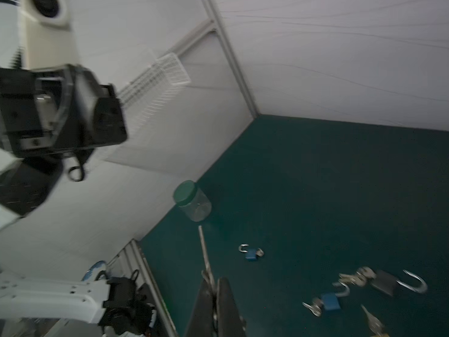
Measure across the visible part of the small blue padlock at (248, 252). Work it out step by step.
Actual span ≈ 6.0 cm
Opposite edges: (238, 249), (260, 256)
Span in pixels = √((260 − 238)² + (256 − 249)²) = 23 px
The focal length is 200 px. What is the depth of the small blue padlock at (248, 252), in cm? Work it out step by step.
Distance = focal length × actual span ÷ span in pixels = 200 × 6.0 ÷ 23 = 52.2 cm
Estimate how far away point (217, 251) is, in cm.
55.8
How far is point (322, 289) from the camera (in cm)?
38.5
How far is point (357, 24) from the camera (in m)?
0.457
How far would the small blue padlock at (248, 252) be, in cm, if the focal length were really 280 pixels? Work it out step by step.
Distance = focal length × actual span ÷ span in pixels = 280 × 6.0 ÷ 23 = 73.0 cm
